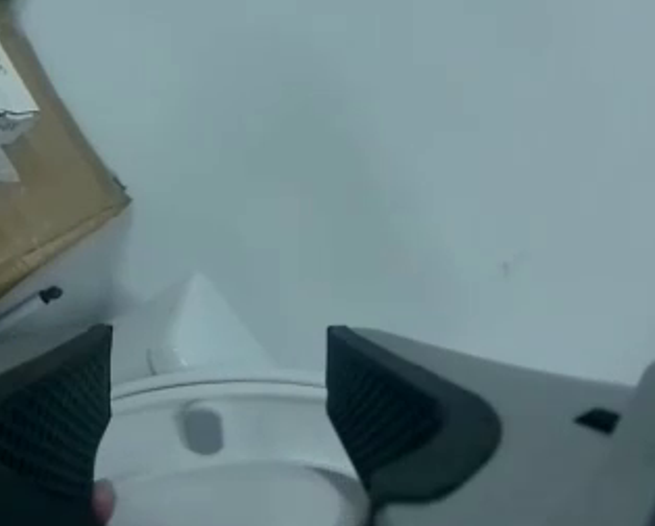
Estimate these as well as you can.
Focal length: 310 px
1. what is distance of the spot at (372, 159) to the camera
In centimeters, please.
That's 37.2 cm.
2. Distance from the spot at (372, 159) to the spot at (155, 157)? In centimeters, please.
The distance is about 25.8 cm.
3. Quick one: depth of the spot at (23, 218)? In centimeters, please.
About 15.8 cm from the camera.
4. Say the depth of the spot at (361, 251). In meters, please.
0.417 m, roughly.
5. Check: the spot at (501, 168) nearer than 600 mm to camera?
yes
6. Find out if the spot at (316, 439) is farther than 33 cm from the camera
no
